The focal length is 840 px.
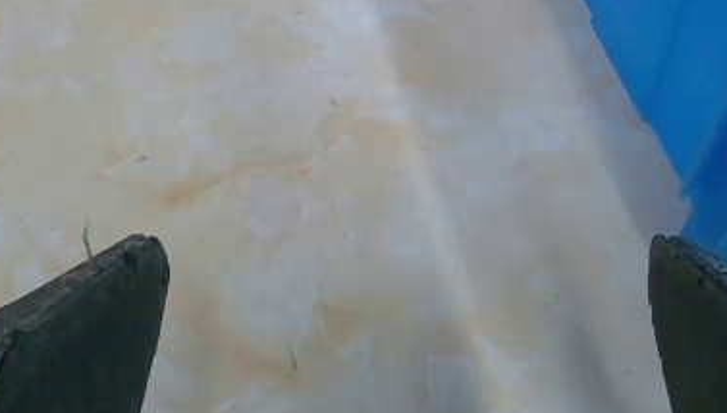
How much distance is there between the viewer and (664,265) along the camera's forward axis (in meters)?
0.138

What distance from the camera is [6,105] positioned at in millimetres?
258

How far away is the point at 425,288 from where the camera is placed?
0.219m

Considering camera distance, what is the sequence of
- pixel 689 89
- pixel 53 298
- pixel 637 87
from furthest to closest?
pixel 637 87, pixel 689 89, pixel 53 298

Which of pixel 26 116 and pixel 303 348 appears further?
pixel 26 116

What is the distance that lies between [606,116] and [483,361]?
82mm

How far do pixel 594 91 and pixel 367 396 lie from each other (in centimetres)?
11.0

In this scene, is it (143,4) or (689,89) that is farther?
(143,4)

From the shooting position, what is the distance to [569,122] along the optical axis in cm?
23.8

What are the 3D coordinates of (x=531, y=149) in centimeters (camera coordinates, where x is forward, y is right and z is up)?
(23.5, 4.8, 1.6)

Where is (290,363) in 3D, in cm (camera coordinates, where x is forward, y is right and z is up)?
(21.2, -1.8, -3.9)

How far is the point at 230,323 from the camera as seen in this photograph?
0.718 feet

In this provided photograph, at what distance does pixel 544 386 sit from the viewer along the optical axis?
204 mm

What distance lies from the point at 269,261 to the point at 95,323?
0.106 m

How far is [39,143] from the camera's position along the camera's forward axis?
250 millimetres

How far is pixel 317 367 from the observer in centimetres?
21.1

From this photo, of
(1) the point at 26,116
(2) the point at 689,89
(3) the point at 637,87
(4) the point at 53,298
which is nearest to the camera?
(4) the point at 53,298

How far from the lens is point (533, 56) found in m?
0.250

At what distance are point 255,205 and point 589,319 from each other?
0.310ft

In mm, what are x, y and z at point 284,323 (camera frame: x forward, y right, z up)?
(217, -20, -30)

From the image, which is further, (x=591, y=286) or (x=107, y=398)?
(x=591, y=286)

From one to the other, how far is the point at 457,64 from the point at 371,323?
3.35 inches

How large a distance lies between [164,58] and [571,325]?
0.480 feet
